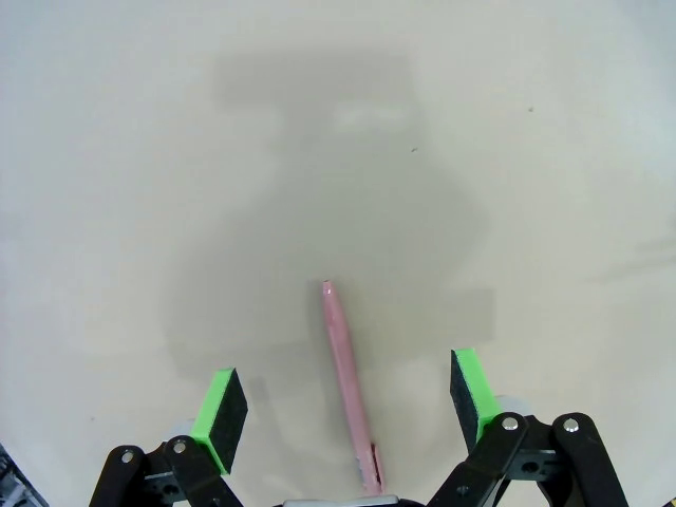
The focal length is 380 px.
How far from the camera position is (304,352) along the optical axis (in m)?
0.174

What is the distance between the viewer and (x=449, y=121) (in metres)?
0.145

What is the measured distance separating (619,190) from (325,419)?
19.1 centimetres

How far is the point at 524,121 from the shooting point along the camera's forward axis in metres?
0.145

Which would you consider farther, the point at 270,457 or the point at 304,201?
the point at 270,457

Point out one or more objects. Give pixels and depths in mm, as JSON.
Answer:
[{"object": "pen", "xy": [349, 392], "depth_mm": 177}]

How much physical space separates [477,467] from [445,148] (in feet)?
0.390

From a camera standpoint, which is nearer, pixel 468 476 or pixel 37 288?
pixel 468 476

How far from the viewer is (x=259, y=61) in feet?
0.447

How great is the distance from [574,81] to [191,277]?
196mm

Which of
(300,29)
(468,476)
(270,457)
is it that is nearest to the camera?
(468,476)

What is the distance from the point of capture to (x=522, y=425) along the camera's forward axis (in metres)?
0.093

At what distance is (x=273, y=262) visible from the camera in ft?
0.528

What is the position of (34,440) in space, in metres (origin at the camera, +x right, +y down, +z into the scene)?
(-0.230, 0.134, 0.197)

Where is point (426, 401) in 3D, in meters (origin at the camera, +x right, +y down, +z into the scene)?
(0.044, 0.072, 0.185)

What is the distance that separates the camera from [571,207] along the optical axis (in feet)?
0.515

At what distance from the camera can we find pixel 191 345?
0.172m

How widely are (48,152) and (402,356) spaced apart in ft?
0.656
